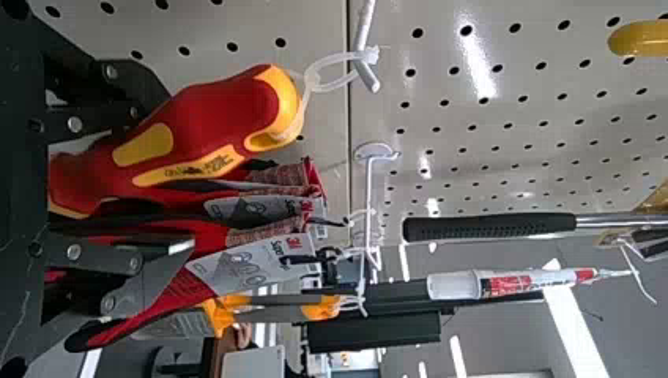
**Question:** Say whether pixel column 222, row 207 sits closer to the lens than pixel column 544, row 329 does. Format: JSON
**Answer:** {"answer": true}

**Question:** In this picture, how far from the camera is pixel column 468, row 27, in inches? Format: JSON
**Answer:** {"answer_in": 8}

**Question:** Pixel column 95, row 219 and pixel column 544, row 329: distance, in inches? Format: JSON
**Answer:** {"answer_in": 133}

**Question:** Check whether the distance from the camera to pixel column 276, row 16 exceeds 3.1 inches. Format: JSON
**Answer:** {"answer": true}

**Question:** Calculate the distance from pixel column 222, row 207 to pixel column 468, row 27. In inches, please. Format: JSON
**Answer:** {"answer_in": 8}

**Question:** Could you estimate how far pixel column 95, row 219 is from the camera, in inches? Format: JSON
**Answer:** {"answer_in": 9}

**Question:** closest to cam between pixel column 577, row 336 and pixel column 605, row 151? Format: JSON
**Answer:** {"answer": "pixel column 605, row 151"}

